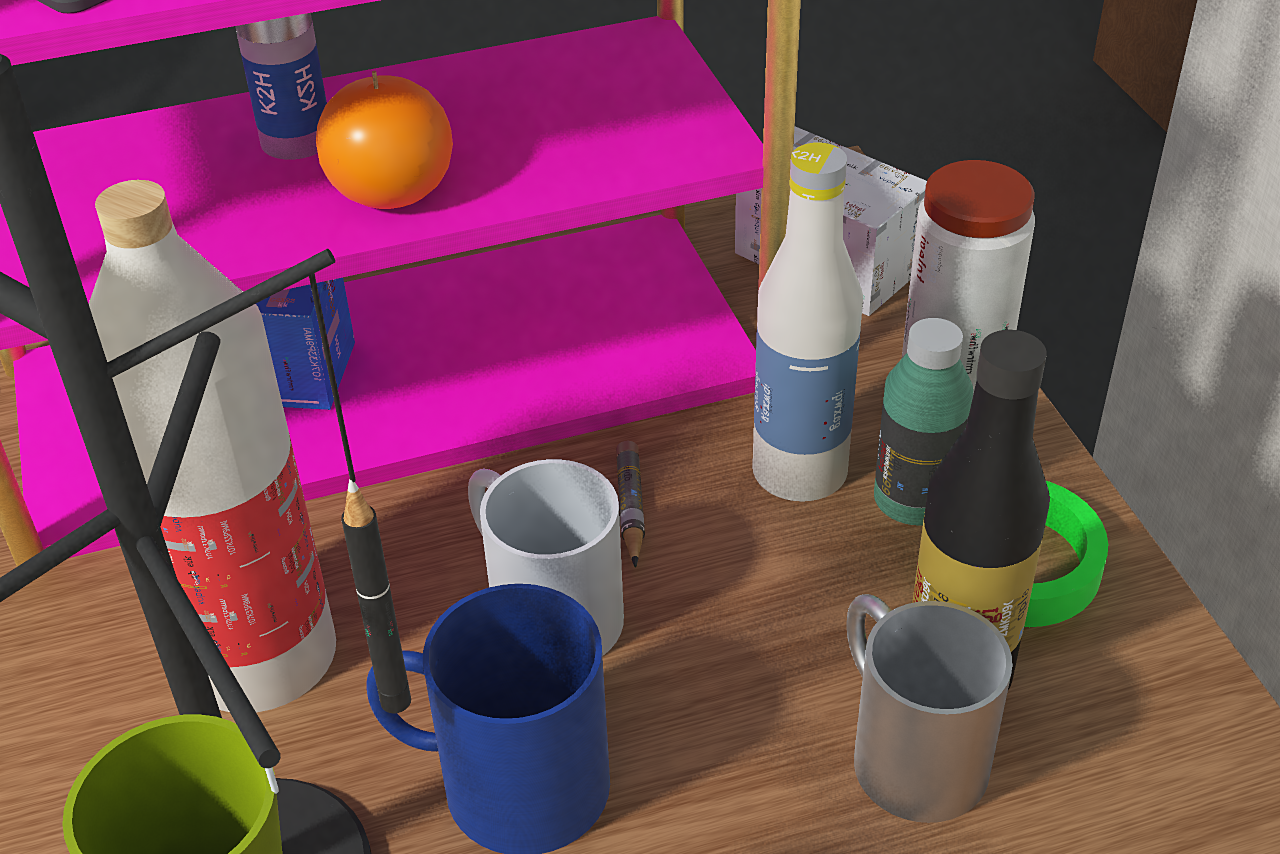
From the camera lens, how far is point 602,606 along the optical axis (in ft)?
2.934

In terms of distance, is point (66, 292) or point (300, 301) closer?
point (66, 292)

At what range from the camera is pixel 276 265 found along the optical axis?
2.961 ft

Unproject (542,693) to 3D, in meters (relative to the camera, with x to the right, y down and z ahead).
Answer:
(-0.052, 0.142, 0.870)

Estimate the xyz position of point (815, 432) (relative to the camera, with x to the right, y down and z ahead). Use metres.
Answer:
(0.104, 0.003, 0.967)

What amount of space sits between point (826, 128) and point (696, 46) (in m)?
0.310

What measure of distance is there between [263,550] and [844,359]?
0.343 meters

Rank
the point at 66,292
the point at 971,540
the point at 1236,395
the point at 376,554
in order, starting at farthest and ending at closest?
the point at 1236,395
the point at 971,540
the point at 376,554
the point at 66,292

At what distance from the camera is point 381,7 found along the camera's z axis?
272.7cm

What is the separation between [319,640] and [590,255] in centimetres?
39.1

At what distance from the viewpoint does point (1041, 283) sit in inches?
84.30

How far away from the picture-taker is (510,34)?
265.1 centimetres

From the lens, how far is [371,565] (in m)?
0.673

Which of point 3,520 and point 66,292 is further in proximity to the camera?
point 3,520

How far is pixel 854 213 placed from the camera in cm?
109.9

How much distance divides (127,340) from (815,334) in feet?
1.236

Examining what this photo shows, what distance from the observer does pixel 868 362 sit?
110.1cm

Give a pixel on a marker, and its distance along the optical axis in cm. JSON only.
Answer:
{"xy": [630, 497], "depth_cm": 99.3}

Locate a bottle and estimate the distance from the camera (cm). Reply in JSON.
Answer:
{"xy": [808, 338], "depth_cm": 91.8}
